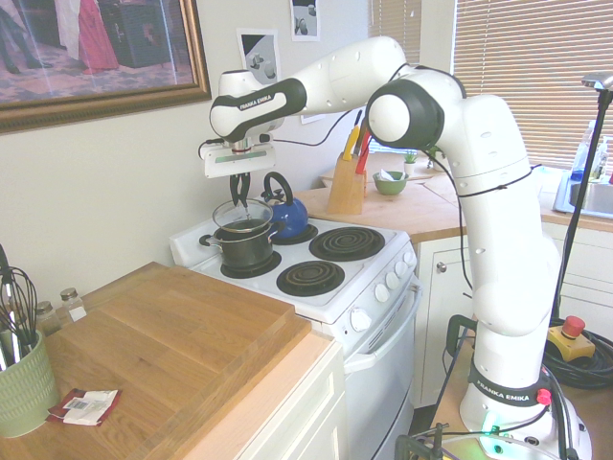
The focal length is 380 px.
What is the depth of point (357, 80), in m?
0.641
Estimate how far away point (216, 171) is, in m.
0.978
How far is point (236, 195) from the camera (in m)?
1.050
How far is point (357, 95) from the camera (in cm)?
66.3
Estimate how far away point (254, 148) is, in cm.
98.9
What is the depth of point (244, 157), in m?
1.002
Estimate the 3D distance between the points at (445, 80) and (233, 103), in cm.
40.6
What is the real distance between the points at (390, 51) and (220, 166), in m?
0.521
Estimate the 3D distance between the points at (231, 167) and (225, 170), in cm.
1.7
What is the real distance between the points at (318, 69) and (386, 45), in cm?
12.9
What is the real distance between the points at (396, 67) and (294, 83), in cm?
18.2
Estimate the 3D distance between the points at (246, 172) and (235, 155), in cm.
6.1
